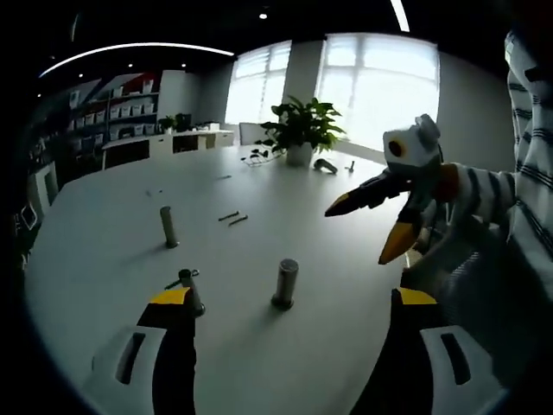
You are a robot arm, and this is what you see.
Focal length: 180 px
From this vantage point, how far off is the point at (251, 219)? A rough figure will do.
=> ~37 cm
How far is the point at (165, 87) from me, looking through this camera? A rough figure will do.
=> ~322 cm
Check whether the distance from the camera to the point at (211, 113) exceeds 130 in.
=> yes
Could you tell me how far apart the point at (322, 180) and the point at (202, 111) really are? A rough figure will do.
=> ~519 cm
